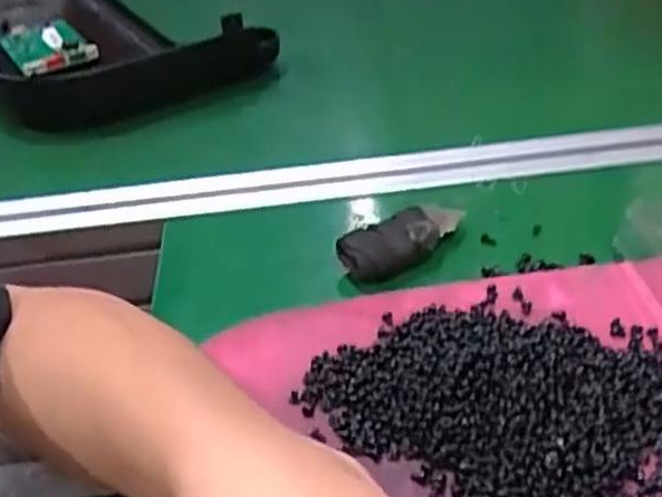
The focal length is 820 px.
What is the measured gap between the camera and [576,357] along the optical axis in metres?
0.326

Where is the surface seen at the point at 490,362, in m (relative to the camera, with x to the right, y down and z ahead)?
(0.064, 0.045, 0.325)

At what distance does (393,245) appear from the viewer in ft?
1.374

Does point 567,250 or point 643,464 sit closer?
point 643,464

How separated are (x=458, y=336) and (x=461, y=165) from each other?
171 millimetres

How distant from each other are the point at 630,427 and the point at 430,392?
0.248 feet

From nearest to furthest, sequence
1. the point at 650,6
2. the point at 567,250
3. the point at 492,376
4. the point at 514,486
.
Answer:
the point at 514,486 → the point at 492,376 → the point at 567,250 → the point at 650,6

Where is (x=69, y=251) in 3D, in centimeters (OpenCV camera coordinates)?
(-15.9, 0.2, 50.4)

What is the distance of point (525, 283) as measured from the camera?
0.384m

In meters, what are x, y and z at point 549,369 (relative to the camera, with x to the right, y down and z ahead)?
(0.086, 0.047, 0.320)

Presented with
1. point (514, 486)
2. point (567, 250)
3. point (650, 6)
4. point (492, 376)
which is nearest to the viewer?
point (514, 486)

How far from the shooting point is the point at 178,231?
478 millimetres

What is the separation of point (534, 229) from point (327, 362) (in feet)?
0.476

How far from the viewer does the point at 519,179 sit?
47.7cm

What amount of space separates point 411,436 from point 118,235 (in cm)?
25.0

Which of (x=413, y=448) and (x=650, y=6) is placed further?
(x=650, y=6)

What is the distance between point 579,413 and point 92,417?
0.581 ft

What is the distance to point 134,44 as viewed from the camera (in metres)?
0.727

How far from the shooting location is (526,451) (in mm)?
296

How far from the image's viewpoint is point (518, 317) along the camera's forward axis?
0.365m

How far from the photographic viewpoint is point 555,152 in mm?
492

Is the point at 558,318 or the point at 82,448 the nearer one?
the point at 82,448

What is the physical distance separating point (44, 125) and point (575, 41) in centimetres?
49.6
